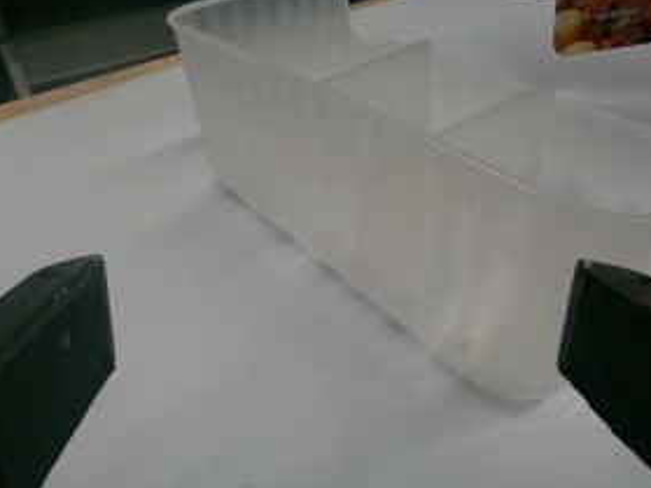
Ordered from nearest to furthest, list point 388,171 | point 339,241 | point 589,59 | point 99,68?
point 388,171
point 339,241
point 589,59
point 99,68

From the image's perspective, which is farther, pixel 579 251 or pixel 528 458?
pixel 528 458

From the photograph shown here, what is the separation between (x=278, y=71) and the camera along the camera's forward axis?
191mm

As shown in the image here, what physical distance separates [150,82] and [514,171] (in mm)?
317

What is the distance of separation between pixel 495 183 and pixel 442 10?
0.483 metres

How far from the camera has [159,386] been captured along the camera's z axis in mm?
199

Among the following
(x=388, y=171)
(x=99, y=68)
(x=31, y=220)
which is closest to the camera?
(x=388, y=171)

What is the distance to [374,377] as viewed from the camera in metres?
0.207

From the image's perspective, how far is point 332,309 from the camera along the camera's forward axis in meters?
0.235

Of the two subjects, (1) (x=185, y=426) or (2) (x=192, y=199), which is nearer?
(1) (x=185, y=426)

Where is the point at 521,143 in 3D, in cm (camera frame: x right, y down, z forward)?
(9.5, -4.9, 25.5)

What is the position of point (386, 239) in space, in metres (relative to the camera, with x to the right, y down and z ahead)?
(0.023, -0.002, 0.198)

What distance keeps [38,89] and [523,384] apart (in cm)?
169.0

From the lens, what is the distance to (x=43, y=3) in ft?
4.511

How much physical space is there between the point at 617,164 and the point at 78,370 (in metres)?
0.247

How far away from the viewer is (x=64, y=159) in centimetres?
33.2

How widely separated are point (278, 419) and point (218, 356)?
0.040m

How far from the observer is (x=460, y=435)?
0.618 ft

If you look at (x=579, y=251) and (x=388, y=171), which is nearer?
(x=579, y=251)

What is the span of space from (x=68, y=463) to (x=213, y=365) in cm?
6.4

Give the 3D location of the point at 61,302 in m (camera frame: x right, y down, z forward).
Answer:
(-0.040, 0.009, 0.073)

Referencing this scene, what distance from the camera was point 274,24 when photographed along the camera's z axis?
283mm

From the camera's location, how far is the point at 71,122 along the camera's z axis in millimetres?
375
